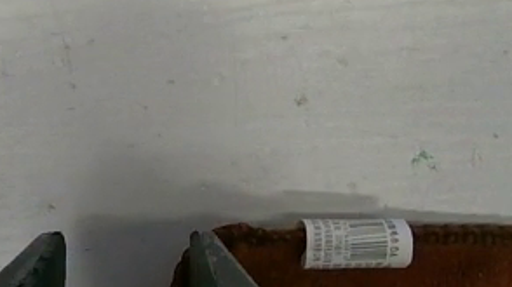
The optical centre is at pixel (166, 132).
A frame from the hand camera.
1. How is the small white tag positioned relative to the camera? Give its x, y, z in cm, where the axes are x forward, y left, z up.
15.9, -4.0, -2.6
